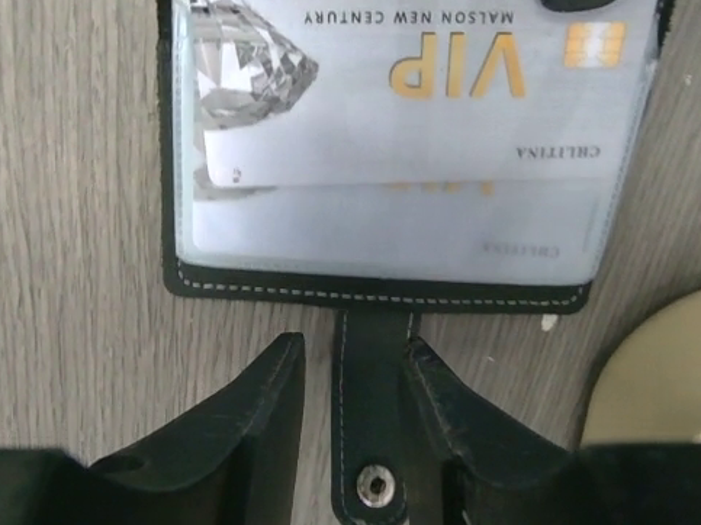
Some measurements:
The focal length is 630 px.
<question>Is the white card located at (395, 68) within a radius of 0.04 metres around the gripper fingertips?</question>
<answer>No</answer>
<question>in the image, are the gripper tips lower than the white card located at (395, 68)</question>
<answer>Yes</answer>
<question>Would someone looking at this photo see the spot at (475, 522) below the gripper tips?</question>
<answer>Yes</answer>
